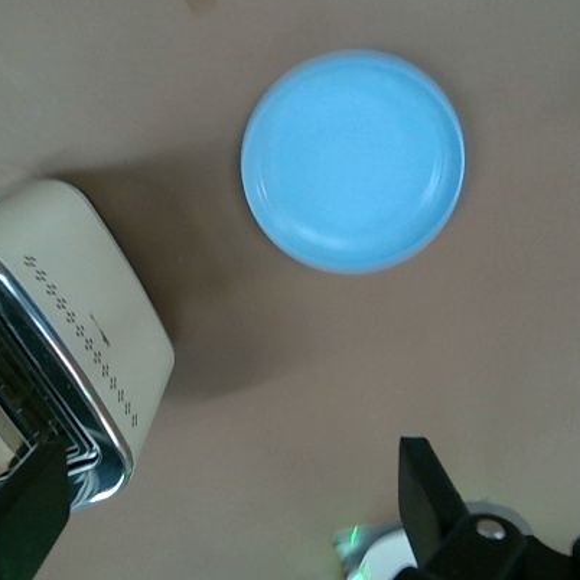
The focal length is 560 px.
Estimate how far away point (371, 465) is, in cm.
66.2
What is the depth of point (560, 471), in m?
0.650
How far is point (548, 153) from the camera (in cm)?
51.3
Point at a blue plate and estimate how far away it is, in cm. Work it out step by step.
Location: (352, 143)
Edge pixels: (241, 161), (463, 161)
Size in pixels = 463 − 241 = 222 px
True size ≈ 20.1 cm
Distance from the camera = focal length × true size / size in pixels = 560 × 20.1 / 222 = 50.7 cm
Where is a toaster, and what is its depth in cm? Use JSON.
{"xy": [23, 292], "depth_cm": 39.7}
